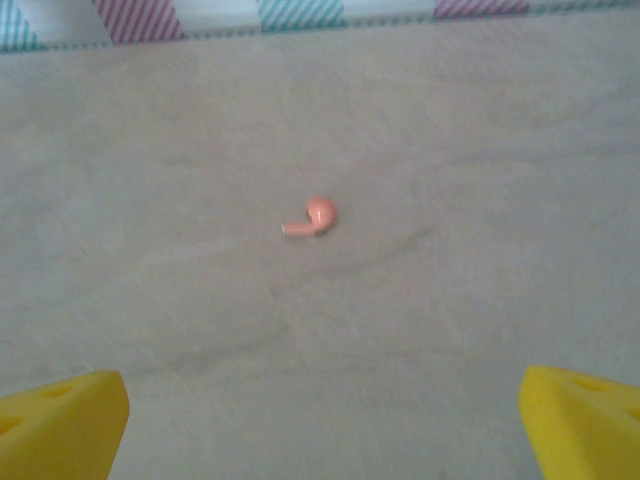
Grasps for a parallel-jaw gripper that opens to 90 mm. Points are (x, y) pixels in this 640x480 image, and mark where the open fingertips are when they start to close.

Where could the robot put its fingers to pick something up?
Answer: [[299, 197], [343, 239]]

